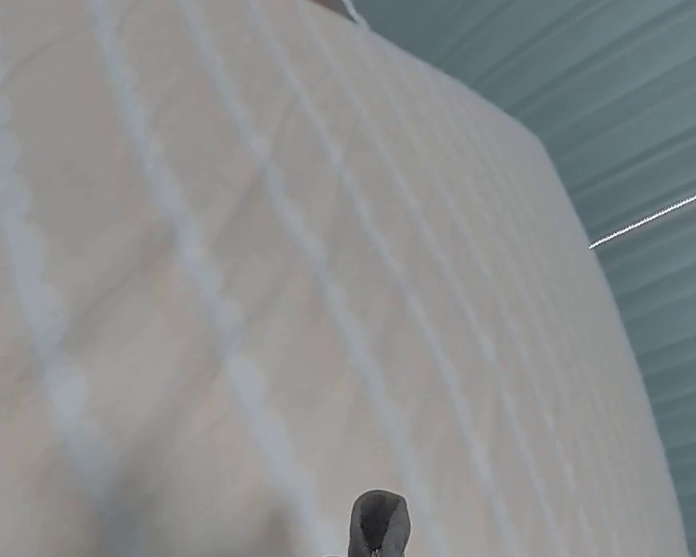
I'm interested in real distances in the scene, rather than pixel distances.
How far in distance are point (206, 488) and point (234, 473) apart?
15mm

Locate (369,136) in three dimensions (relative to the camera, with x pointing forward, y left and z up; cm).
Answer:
(39.8, -2.0, 13.6)

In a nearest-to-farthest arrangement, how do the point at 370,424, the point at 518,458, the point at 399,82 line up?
1. the point at 370,424
2. the point at 518,458
3. the point at 399,82

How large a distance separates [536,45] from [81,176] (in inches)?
63.83

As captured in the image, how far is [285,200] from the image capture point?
272 mm

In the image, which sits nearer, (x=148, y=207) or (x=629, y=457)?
(x=148, y=207)

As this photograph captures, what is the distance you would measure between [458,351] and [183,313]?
0.722 ft

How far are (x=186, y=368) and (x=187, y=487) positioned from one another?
0.052 meters

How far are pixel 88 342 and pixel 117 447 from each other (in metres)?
0.044

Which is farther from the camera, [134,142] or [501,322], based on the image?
[501,322]

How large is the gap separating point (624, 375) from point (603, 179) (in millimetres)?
777

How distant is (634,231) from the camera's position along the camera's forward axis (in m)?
1.199

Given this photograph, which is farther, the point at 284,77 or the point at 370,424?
the point at 284,77

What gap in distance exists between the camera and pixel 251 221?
0.243m

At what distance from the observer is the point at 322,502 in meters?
0.183

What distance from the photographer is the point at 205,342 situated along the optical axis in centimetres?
18.6

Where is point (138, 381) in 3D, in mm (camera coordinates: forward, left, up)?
(157, 87, -39)

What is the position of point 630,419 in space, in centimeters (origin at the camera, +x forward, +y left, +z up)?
(67.4, -55.7, -24.6)

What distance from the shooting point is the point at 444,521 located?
23.1cm

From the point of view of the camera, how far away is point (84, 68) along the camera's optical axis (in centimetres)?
21.6

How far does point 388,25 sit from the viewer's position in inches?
67.89

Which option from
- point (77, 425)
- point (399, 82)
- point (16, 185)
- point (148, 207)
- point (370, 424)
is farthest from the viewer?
point (399, 82)

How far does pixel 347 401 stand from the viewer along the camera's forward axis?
0.224 m
